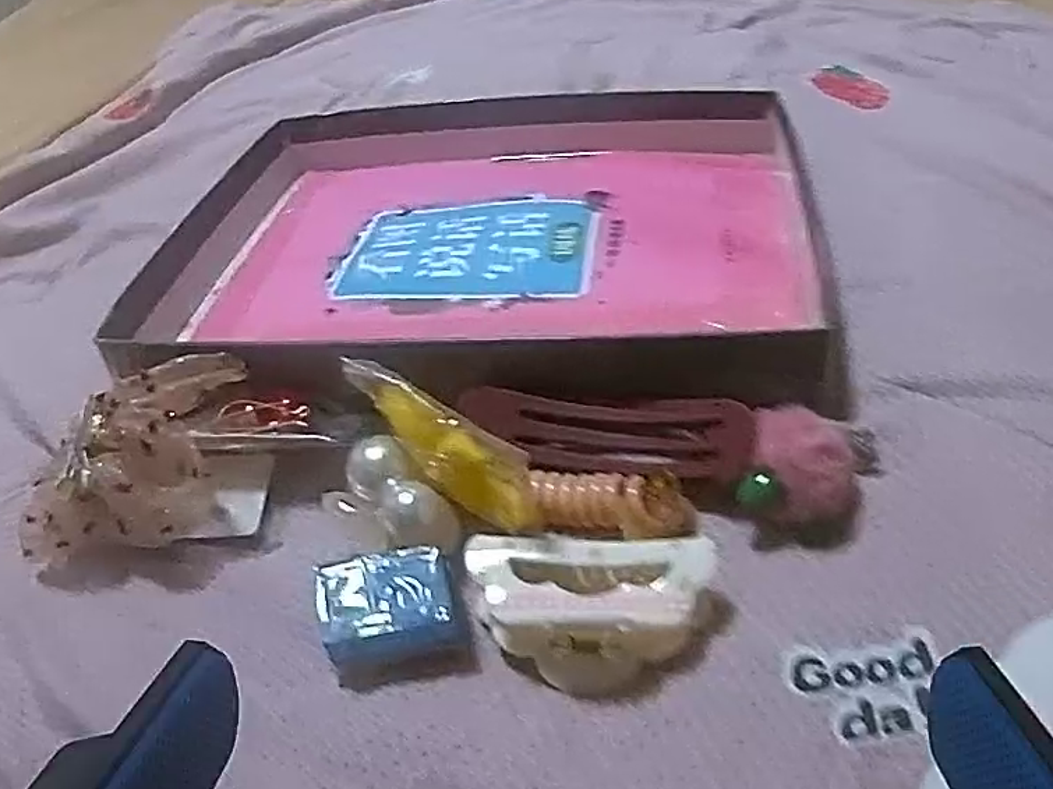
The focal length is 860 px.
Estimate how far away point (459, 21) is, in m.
0.665
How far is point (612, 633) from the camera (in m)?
0.243
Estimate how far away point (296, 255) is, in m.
0.431
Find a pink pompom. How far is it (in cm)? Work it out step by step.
Location: (811, 455)
Edge pixels: (802, 408), (811, 526)
Apparent size = sqrt((811 - 802)**2 + (526 - 408)**2) = 118 px
Real size ~ 3.9 cm
Depth = focal length * real size / apparent size = 860 * 3.9 / 118 = 28.4 cm
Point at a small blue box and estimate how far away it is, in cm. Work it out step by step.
Location: (384, 607)
Edge pixels: (378, 552), (401, 663)
Apparent size = sqrt((401 - 378)**2 + (663 - 552)**2) = 113 px
Real size ~ 3.5 cm
Depth = focal length * real size / apparent size = 860 * 3.5 / 113 = 26.6 cm
